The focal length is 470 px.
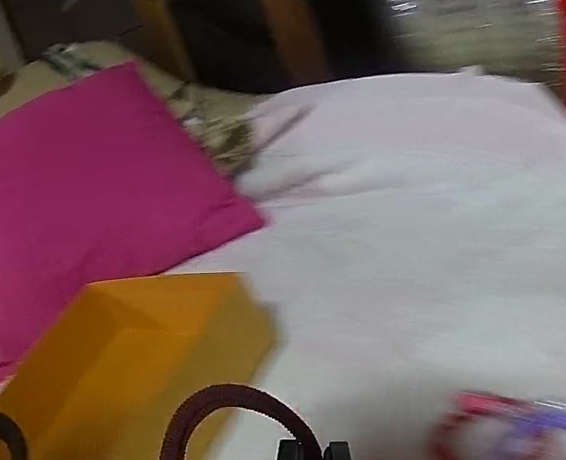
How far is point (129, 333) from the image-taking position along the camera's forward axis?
0.434 m

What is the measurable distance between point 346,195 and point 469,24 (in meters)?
0.583

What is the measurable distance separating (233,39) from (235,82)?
10.6cm

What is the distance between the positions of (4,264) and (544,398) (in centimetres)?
54.5

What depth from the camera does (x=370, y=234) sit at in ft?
1.485

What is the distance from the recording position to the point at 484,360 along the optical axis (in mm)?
259

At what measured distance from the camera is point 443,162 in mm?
526

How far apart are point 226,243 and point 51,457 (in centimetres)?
31.8

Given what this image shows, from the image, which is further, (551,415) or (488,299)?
(488,299)

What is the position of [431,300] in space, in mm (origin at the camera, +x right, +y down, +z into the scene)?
(107, 48, 325)

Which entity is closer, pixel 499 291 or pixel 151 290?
pixel 499 291

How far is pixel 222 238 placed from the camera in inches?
22.10

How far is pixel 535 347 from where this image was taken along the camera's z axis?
0.249 metres

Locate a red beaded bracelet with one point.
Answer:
(467, 442)

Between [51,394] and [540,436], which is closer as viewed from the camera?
[540,436]

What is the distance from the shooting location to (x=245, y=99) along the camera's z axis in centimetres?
93.0

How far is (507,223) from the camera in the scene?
382 millimetres

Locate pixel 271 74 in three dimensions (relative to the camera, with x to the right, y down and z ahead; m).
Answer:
(-0.026, -0.339, 0.986)

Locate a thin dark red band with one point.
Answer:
[222,457]
